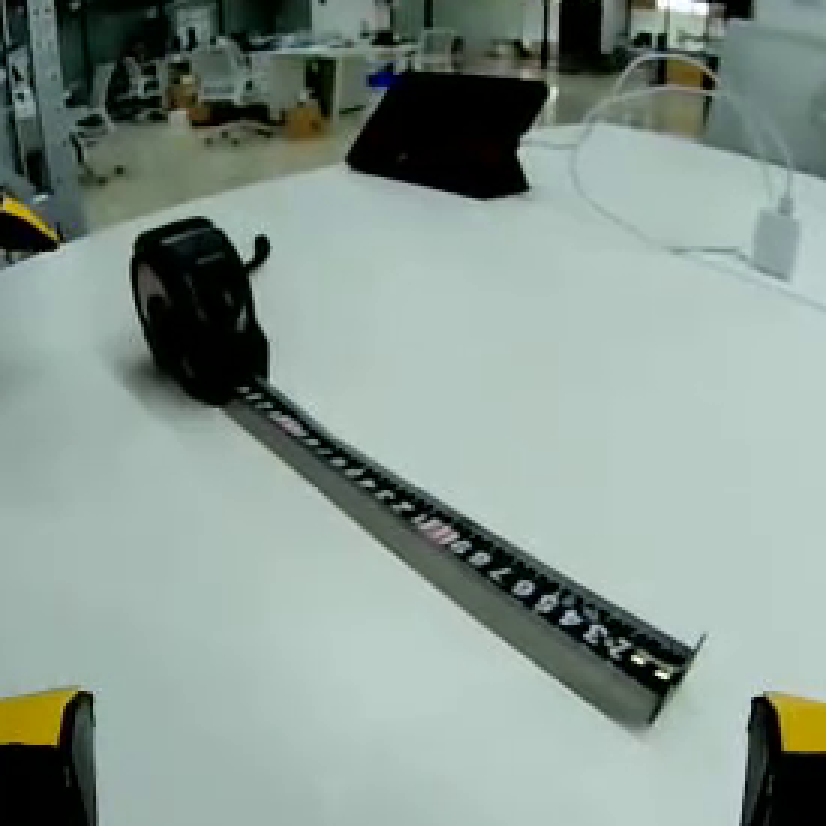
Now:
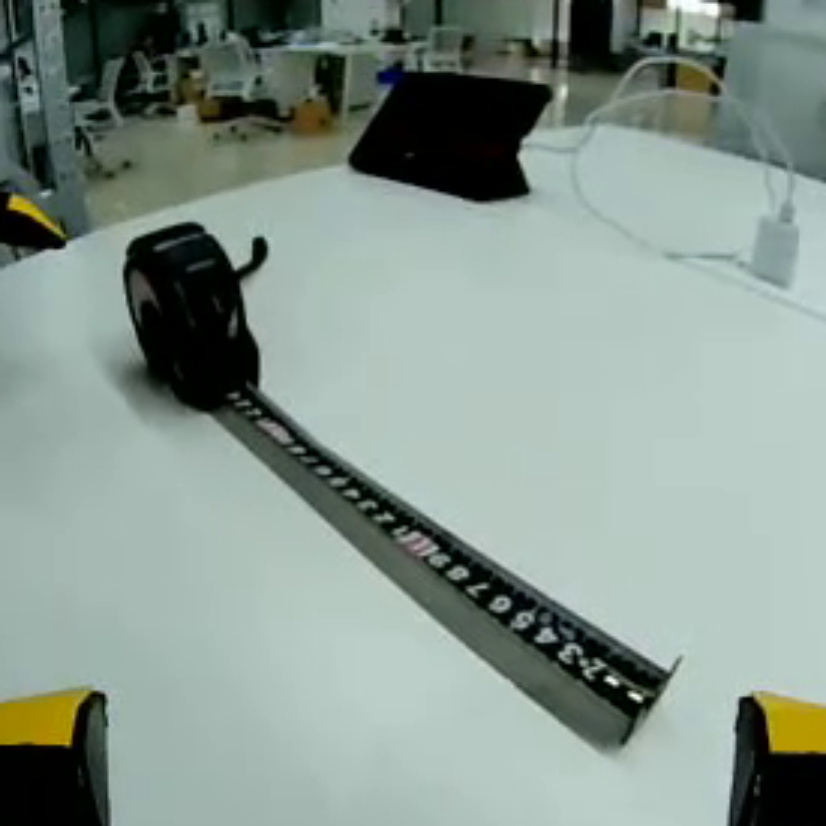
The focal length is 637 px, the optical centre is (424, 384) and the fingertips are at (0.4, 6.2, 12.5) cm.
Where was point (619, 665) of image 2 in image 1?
[645, 644]
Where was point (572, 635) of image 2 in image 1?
[596, 616]
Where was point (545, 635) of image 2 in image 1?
[569, 617]
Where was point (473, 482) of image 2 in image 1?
[487, 469]
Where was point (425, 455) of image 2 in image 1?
[438, 444]
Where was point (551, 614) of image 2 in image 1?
[574, 596]
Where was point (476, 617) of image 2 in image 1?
[499, 600]
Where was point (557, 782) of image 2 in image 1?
[577, 765]
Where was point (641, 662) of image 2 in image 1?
[666, 640]
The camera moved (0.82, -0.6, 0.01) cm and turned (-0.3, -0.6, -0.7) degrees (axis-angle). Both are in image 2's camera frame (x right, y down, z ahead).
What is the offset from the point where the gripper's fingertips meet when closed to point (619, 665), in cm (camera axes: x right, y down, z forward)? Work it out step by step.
Match in image 1: (645, 644)
Lens distortion: significant, but it mostly cancels in the depth
With the camera's turn undone = (645, 644) rotated by (0.3, 0.6, 0.7) degrees = (649, 644)
Disparity in x = 649 - 619 = 30 px
Pixels from centre = 649 - 424 = 225 px
Depth = (focal length * move right - pixels from centre * move ahead) / disparity = (637 * 0.82 - 225 * 0.01) / 30 = (522.34 - 2.25) / 30 = 520.09 / 30 = 17.3 cm
Right of the camera: about 5.9 cm
Down from the camera: about 8.5 cm
From the fingertips = (right, down, depth) - fingertips = (5.9, 8.5, 17.3) - (0.4, 6.2, 12.5) = (5.5, 2.3, 4.8) cm
Between the fingers? no
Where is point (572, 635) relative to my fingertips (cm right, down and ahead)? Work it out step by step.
Match in image 1: (596, 616)
Lens distortion: significant, but it mostly cancels in the depth
With the camera's turn undone = (596, 616) rotated by (0.3, 0.6, 0.7) degrees = (600, 615)
Disparity in x = 600 - 572 = 28 px
Pixels from centre = 600 - 424 = 176 px
Depth = (focal length * move right - pixels from centre * move ahead) / disparity = (637 * 0.82 - 176 * 0.01) / 28 = (522.34 - 1.76) / 28 = 520.58 / 28 = 18.6 cm
Right of the camera: about 4.6 cm
Down from the camera: about 7.9 cm
From the fingertips = (right, down, depth) - fingertips = (4.6, 7.9, 18.6) - (0.4, 6.2, 12.5) = (4.2, 1.7, 6.1) cm
Between the fingers? no
